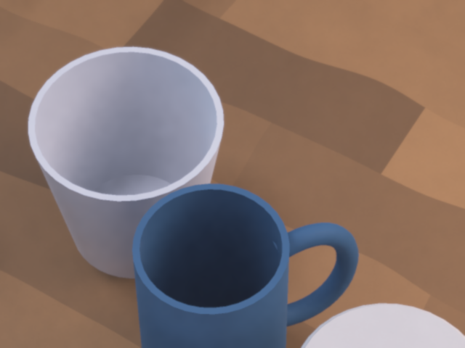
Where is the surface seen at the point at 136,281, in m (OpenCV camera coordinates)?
(-0.040, 0.045, 0.727)

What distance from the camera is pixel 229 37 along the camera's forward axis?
3.030 ft

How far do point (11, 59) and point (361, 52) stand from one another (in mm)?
183

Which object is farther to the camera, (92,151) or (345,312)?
(92,151)

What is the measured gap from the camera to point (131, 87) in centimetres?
82.5

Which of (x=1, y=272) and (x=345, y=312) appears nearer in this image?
(x=345, y=312)

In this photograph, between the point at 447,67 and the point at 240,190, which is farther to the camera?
the point at 447,67

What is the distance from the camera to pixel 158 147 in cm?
85.0

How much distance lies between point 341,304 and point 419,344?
0.13 metres

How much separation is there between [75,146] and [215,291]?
0.323 feet

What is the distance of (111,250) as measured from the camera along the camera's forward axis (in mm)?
808

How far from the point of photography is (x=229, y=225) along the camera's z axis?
2.499 ft

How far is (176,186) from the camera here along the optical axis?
0.76 metres

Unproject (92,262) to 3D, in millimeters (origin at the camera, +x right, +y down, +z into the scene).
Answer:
(-67, 43, 834)

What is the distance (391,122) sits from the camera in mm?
889

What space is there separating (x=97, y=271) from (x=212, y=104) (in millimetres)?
105

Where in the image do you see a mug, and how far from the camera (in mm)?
[225, 268], 790 mm

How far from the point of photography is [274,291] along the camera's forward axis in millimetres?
715
